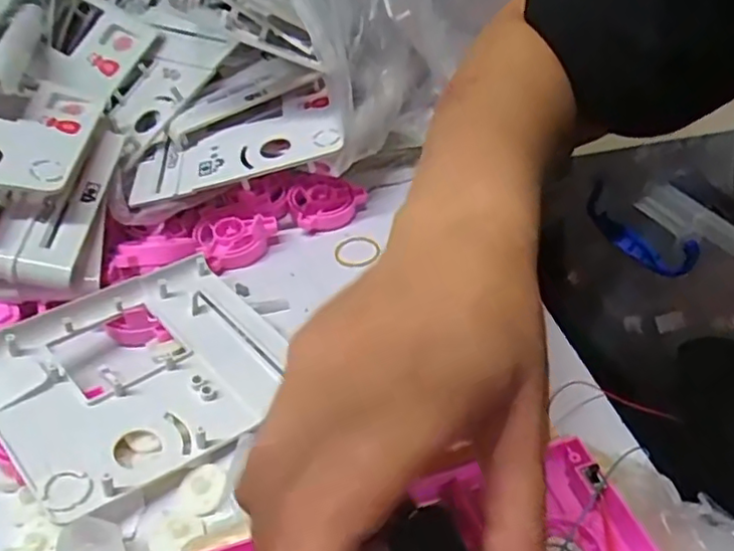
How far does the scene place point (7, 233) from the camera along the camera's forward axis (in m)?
0.357

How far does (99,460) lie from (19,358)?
0.251 feet

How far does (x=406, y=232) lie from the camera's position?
9.14 inches

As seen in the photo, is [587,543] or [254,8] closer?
[587,543]

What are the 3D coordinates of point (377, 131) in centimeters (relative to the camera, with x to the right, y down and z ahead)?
(0.8, -10.3, 45.7)

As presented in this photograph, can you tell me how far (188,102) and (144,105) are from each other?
0.037 metres

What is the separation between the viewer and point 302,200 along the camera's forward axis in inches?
18.34

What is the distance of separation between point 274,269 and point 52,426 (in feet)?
0.544

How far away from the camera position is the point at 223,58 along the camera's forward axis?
466 mm

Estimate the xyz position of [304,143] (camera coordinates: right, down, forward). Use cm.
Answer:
(-4.1, -8.6, 41.5)

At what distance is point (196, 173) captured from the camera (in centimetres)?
41.7

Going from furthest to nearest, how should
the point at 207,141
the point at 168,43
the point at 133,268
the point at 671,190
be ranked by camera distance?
1. the point at 671,190
2. the point at 168,43
3. the point at 207,141
4. the point at 133,268

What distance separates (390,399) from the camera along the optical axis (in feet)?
0.537

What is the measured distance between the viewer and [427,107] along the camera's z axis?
0.483 metres

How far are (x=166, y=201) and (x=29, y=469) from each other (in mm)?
186

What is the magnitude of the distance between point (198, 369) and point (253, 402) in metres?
0.038

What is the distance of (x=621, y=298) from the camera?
0.801 metres

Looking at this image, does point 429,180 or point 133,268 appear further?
point 133,268

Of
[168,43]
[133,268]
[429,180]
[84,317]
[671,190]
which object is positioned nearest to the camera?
[429,180]

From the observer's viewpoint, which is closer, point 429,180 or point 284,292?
point 429,180

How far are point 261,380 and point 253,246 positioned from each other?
11.6cm

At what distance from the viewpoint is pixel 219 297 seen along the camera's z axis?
380 mm

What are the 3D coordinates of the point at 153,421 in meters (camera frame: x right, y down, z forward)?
(-0.104, 0.071, 0.311)
